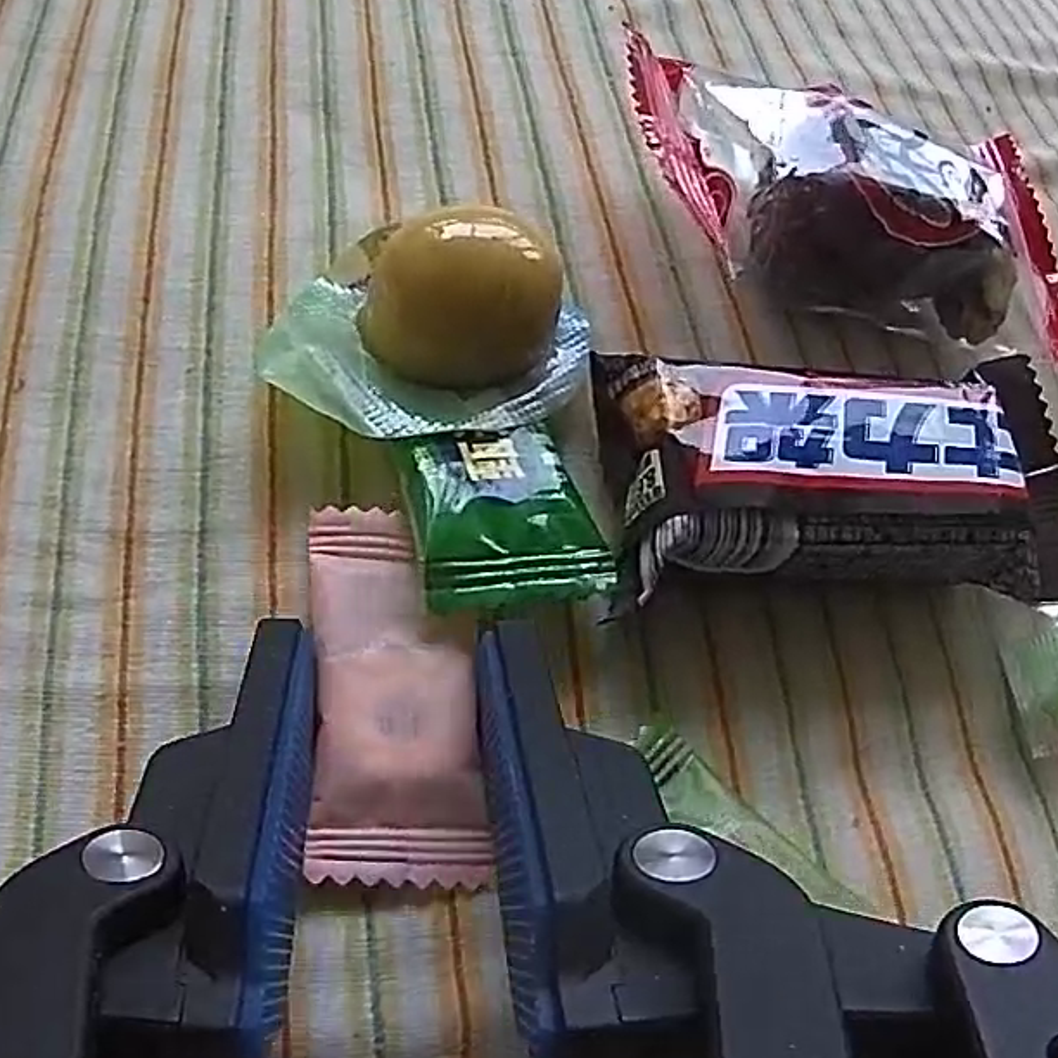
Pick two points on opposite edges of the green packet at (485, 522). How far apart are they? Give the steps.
Physical span ≈ 2.3 cm
Endpoints: (414, 534), (586, 506)
Span in pixels = √((586 − 414)² + (534 − 506)²) = 174 px
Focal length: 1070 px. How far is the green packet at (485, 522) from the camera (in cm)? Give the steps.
Depth = focal length × physical span / span in pixels = 1070 × 2.3 / 174 = 14.1 cm
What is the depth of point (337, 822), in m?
0.112
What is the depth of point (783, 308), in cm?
17.1
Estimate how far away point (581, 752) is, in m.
0.094
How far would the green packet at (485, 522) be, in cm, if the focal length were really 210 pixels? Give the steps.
Depth = focal length × physical span / span in pixels = 210 × 2.3 / 174 = 2.8 cm
